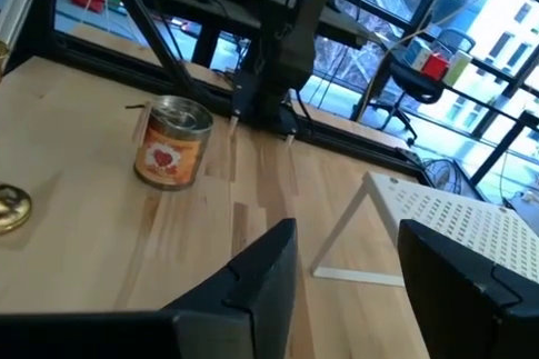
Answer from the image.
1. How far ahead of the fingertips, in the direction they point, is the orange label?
Roughly 29.5 centimeters
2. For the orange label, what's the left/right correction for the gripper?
Left by 18.9 centimeters
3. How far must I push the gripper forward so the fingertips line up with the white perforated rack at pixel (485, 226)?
Roughly 24.5 centimeters
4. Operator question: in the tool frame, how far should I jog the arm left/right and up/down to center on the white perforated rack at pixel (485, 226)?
Right by 16.6 centimeters, down by 13.7 centimeters
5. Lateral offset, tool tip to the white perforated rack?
Right by 16.6 centimeters
